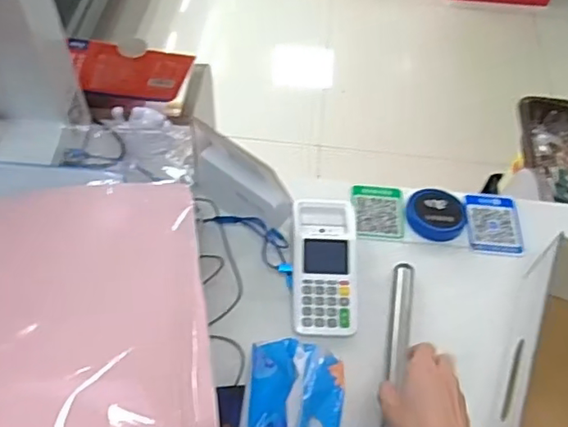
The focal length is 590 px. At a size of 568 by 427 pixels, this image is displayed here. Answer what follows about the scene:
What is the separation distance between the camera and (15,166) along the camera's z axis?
0.545 metres

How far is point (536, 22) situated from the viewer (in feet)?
6.650

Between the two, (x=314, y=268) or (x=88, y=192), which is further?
(x=314, y=268)

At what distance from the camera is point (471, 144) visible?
223.4cm

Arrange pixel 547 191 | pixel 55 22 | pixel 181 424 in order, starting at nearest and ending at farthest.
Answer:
pixel 181 424
pixel 55 22
pixel 547 191

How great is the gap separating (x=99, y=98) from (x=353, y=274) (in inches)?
13.78

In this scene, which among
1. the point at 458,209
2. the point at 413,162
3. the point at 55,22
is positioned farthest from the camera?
the point at 413,162

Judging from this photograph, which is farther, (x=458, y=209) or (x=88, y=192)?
(x=458, y=209)

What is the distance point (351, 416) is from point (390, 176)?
117.3 centimetres

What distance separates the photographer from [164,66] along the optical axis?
650 millimetres

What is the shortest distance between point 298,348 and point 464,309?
23.0cm

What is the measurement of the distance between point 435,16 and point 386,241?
5.604 ft

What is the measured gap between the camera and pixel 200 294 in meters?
0.466

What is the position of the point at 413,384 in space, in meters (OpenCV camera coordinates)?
(0.106, 0.140, 0.482)

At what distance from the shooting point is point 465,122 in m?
2.209

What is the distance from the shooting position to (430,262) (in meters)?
0.728

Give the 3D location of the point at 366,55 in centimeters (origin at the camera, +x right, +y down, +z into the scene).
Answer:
(36.9, -70.4, 262.3)

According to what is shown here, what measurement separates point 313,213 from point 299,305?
128 mm

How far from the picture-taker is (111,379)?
16.56 inches

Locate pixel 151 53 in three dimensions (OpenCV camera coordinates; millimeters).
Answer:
(-147, -176, 642)

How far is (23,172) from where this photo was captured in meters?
0.544

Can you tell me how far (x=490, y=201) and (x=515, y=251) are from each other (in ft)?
0.254

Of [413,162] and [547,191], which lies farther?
[413,162]
